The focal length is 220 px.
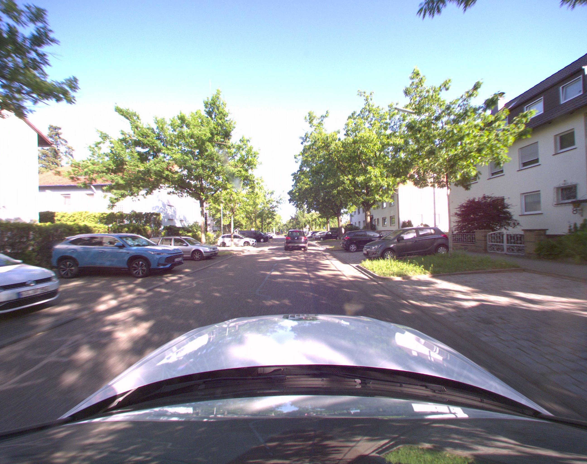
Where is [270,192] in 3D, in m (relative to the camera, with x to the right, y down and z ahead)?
(-5.53, -7.65, 44.74)

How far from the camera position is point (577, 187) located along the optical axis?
426 inches

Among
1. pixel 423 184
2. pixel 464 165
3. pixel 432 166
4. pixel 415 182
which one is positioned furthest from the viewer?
pixel 415 182

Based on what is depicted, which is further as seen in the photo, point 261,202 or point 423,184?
point 261,202

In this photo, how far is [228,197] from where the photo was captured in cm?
2514

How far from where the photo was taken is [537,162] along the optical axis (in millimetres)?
12733

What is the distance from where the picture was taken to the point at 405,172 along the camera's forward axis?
9.14 meters

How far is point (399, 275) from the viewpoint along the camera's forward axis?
6783 millimetres

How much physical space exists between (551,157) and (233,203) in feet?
75.4

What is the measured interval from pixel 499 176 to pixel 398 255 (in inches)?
452

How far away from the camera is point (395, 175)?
357 inches

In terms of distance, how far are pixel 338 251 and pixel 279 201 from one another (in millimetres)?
30204

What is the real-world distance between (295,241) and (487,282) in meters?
11.6

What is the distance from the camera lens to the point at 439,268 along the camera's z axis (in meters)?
7.05

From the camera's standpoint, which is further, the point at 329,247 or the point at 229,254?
the point at 329,247

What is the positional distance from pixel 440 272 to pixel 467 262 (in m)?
1.28

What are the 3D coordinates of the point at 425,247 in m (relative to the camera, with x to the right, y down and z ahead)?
(5.88, 0.77, 10.10)

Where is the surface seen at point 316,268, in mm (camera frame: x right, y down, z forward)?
(763, 1513, 8965)

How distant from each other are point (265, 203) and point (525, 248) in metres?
39.0

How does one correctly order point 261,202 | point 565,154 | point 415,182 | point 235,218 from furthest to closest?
point 261,202 → point 235,218 → point 565,154 → point 415,182

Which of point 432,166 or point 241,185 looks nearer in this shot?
point 432,166

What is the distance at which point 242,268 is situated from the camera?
9.41 metres

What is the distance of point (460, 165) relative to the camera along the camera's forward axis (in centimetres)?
823
